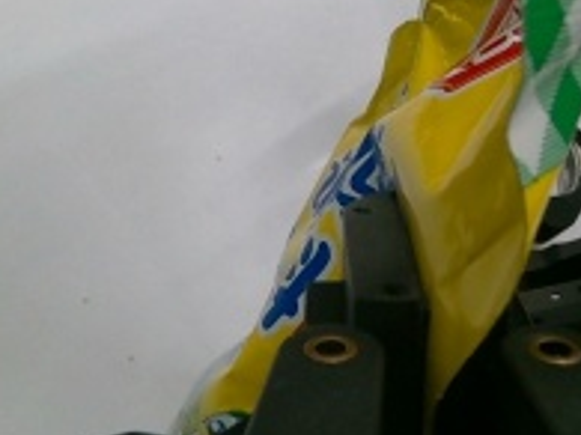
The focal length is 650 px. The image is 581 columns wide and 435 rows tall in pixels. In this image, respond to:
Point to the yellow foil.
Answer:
(457, 165)

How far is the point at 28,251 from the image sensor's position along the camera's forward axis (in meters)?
0.264

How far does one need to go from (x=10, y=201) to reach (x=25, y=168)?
17 millimetres

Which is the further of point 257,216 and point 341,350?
point 257,216

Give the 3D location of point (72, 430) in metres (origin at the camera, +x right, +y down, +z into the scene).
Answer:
(-0.078, 0.077, 0.236)

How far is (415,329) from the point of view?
80 mm

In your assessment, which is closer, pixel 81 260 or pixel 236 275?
pixel 81 260

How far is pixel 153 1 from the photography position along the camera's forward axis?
0.358 meters

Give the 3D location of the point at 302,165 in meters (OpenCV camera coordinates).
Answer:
(0.007, -0.027, 0.339)

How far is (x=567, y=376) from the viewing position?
6.6cm

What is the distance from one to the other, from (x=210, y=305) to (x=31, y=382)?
76 millimetres

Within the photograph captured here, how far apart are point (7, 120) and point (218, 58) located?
0.114 meters

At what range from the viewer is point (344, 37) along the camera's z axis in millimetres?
402

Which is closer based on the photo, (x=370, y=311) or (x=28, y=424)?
(x=370, y=311)

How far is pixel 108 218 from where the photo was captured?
0.283 meters

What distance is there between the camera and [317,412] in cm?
6.3

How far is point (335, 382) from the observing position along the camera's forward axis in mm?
68
